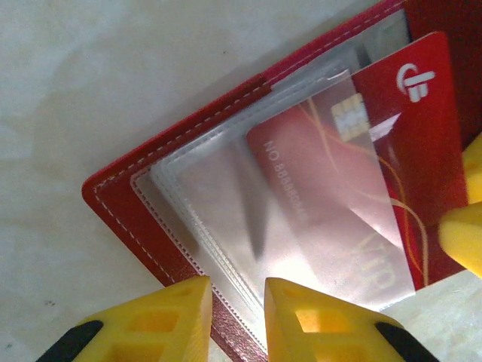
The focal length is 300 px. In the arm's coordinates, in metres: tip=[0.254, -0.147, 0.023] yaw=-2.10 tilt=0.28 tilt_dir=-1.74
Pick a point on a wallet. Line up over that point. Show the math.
Wallet: at (317, 177)
Where the gripper would land: (234, 282)
Gap right in the image ≈ 0.023 m
Gap up in the image ≈ 0.036 m
Image right, in the arm's axes = (cos(yaw), sin(yaw)) = (cos(-2.10), sin(-2.10)) = (-0.505, -0.863)
Image up, in the arm's axes = (-sin(yaw), cos(yaw)) = (0.863, -0.505)
Move = gap right × image right + gap up × image up = 0.023 × (-0.505, -0.863) + 0.036 × (0.863, -0.505) = (0.019, -0.038) m
Goal = tip + move = (0.254, -0.147) + (0.019, -0.038) = (0.273, -0.185) m
Length of the move = √(0.019² + (-0.038)²) = 0.042 m
Lined up before moving (within 0.02 m)? 0.042 ≥ 0.02, so no
